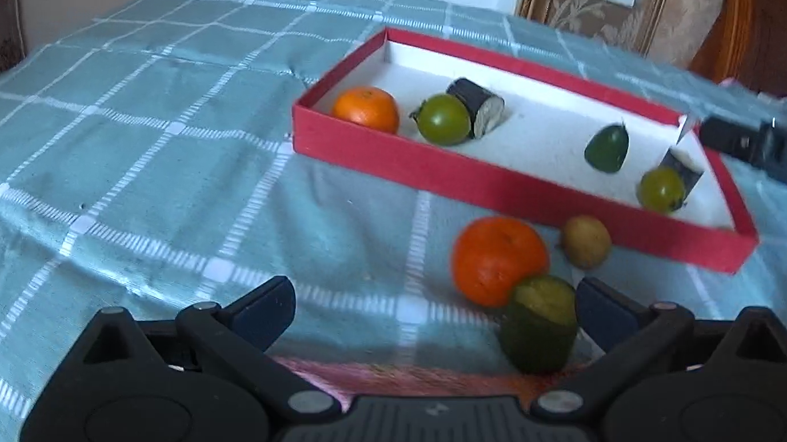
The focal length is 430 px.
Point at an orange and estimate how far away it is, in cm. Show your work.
Pixel: (498, 259)
Edge pixels: (456, 289), (532, 227)
Size in the image = √((532 - 456)² + (289 - 227)²) = 98 px
True size ≈ 4.3 cm
Depth = focal length × true size / size in the image = 430 × 4.3 / 98 = 18.9 cm
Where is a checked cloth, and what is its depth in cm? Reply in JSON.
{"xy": [162, 135], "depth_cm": 24.1}
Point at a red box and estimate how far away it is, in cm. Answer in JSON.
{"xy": [504, 181], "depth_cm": 22.8}
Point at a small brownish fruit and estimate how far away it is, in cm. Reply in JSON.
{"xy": [586, 241], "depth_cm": 21.0}
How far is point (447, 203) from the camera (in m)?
0.245
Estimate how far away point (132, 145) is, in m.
0.225
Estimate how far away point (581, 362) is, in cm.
16.1
